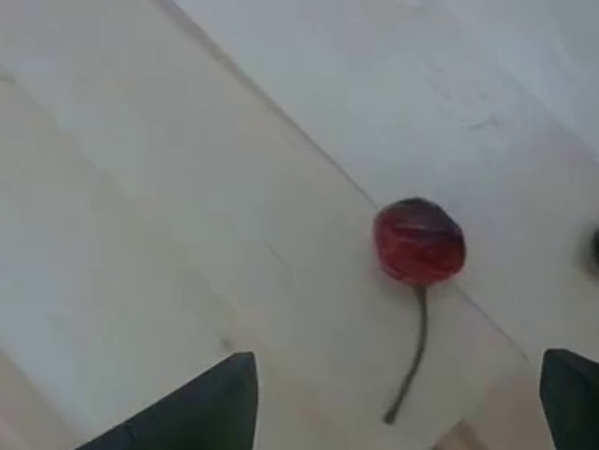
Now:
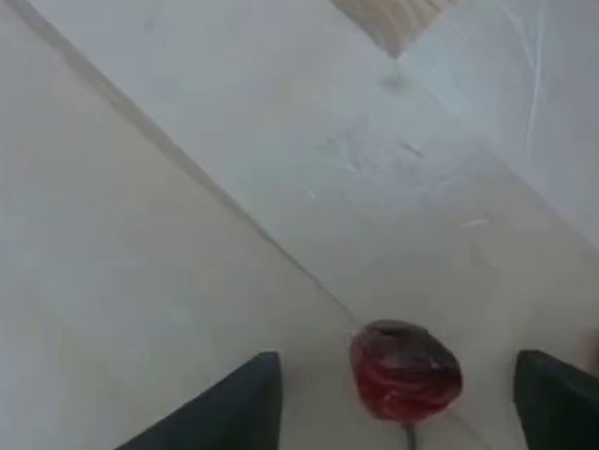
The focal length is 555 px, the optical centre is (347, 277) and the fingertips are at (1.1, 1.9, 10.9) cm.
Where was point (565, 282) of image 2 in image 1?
[563, 180]
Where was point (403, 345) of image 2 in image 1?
[419, 213]
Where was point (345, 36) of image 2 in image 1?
out of view
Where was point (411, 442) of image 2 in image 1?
[422, 305]
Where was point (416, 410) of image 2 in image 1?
[427, 270]
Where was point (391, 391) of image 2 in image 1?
[407, 249]
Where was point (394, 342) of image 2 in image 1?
[411, 210]
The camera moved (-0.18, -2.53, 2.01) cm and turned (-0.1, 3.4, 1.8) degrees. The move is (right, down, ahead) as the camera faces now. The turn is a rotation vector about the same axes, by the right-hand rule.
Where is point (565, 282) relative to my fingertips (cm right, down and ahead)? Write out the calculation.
Same point in image 1: (563, 180)
Lens distortion: small
Corrected for the turn = (563, 180) rotated by (0.1, -3.4, -1.8) degrees = (523, 175)
Shift in y = 175 - 282 = -107 px
Pixels from centre = 175 - 277 = -102 px
Depth = (focal length · move down - pixels from centre · move ahead) / shift = (555 · (-2.53) - (-102) · 2.01) / (-107) = (-1404.15 - (-205.02)) / (-107) = -1199.13 / (-107) = 11.2 cm
Right of the camera = (x - centre x) · depth / focal length = (565 - 347) · 11.2 / 555 = 4.4 cm
Down from the camera = (y - centre y) · depth / focal length = (282 - 277) · 11.2 / 555 = 0.1 cm
From the fingertips = (right, down, depth) - fingertips = (4.4, 0.1, 11.2) - (1.1, 1.9, 10.9) = (3.3, -1.8, 0.3) cm
Between the fingers? maybe
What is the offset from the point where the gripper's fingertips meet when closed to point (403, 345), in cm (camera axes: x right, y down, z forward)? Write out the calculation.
Same point in image 1: (419, 213)
Lens distortion: small
Corrected for the turn = (419, 213) rotated by (0.1, -3.4, -1.8) degrees = (384, 211)
Shift in y = 211 - 345 = -134 px
Pixels from centre = 211 - 277 = -66 px
Depth = (focal length · move down - pixels from centre · move ahead) / shift = (555 · (-2.53) - (-66) · 2.01) / (-134) = (-1404.15 - (-132.66)) / (-134) = -1271.49 / (-134) = 9.5 cm
Right of the camera = (x - centre x) · depth / focal length = (403 - 347) · 9.5 / 555 = 1.0 cm
Down from the camera = (y - centre y) · depth / focal length = (345 - 277) · 9.5 / 555 = 1.2 cm
From the fingertips = (right, down, depth) - fingertips = (1.0, 1.2, 9.5) - (1.1, 1.9, 10.9) = (-0.1, -0.7, -1.4) cm
Between the fingers? maybe
